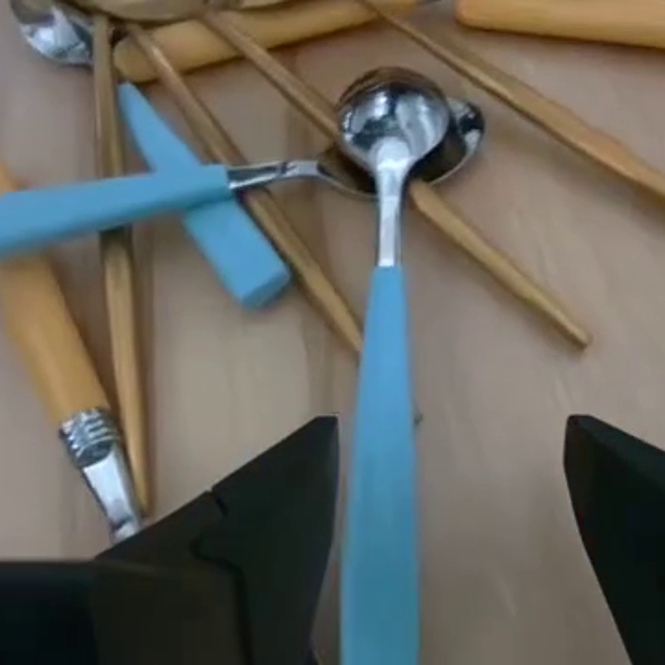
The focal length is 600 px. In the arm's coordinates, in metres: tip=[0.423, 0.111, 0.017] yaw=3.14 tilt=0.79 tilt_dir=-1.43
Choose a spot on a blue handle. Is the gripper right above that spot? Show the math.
Blue handle: at (379, 555)
Spot straight below the gripper: (458, 462)
Offset right in the image ≈ -0.015 m
Offset up in the image ≈ -0.019 m
Image right, in the arm's axes = (cos(yaw), sin(yaw)) = (cos(3.14), sin(3.14)) = (-1.000, 0.002)
Image up, in the arm's axes = (-sin(yaw), cos(yaw)) = (-0.002, -1.000)
Move = offset right · image right + offset up · image up = -0.015 · (-1.000, 0.002) + (-0.019) · (-0.002, -1.000) = (0.015, 0.019) m
Target = tip + move = (0.423, 0.111) + (0.015, 0.019) = (0.438, 0.130) m
Distance to move = √(0.015² + 0.019²) = 0.024 m
Lined up (within 0.02 m)? 0.024 ≥ 0.02, so no
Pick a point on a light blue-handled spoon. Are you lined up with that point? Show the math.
Light blue-handled spoon: at (396, 113)
Spot straight below the gripper: (458, 462)
Offset right in the image ≈ -0.012 m
Offset up in the image ≈ 0.091 m
Image right, in the arm's axes = (cos(yaw), sin(yaw)) = (cos(3.14), sin(3.14)) = (-1.000, 0.002)
Image up, in the arm's axes = (-sin(yaw), cos(yaw)) = (-0.002, -1.000)
Move = offset right · image right + offset up · image up = -0.012 · (-1.000, 0.002) + 0.091 · (-0.002, -1.000) = (0.012, -0.091) m
Target = tip + move = (0.423, 0.111) + (0.012, -0.091) = (0.435, 0.020) m
Distance to move = √(0.012² + (-0.091)²) = 0.092 m
Lined up (within 0.02 m)? 0.092 ≥ 0.02, so no
